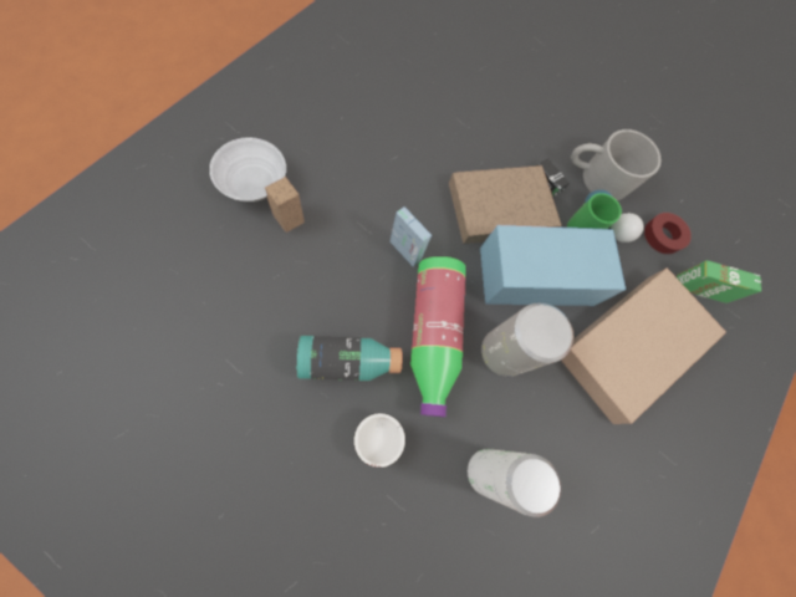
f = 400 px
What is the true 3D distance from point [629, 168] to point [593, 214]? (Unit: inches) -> 7
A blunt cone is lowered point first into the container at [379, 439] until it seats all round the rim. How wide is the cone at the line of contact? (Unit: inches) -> 2
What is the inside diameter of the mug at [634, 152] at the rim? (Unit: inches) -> 3
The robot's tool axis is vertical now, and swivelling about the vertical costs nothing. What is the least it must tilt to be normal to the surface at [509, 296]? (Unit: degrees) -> 90
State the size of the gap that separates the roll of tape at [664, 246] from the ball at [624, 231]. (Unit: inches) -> 1
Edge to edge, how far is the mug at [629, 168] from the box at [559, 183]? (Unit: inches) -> 1
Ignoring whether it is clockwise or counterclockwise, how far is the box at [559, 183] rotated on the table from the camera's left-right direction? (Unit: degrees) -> 57
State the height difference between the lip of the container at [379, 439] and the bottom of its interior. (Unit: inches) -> 1
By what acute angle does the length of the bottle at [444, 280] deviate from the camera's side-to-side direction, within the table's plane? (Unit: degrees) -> 85
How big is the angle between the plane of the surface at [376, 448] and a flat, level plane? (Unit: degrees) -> 0
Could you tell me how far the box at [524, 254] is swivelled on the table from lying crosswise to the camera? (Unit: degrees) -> 1
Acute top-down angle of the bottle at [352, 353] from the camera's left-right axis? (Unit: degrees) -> 1
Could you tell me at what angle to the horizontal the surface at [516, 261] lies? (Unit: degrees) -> 0
